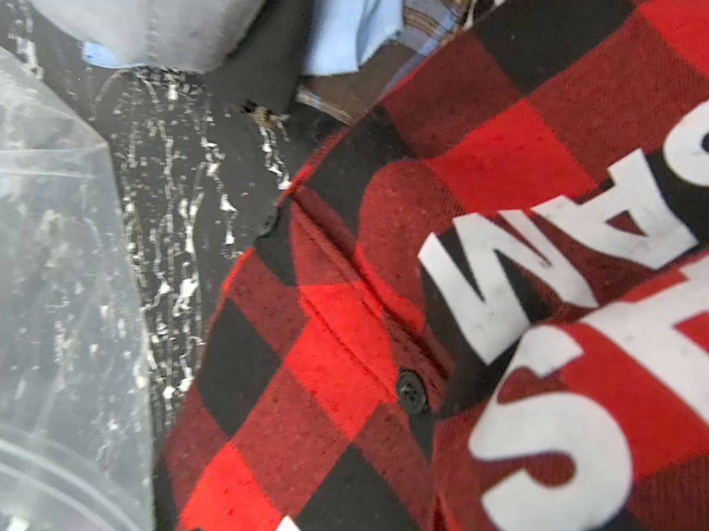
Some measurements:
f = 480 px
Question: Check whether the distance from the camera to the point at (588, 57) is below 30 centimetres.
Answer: yes

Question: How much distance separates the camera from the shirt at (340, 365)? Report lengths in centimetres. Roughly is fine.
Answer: 18 centimetres

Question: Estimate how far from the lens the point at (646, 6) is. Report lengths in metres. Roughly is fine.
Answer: 0.15 metres

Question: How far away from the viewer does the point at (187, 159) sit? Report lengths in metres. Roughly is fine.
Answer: 0.27 metres

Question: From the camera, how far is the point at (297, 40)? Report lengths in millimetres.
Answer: 183 millimetres

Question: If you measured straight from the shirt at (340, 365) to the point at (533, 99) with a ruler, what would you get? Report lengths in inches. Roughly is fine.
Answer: 4 inches

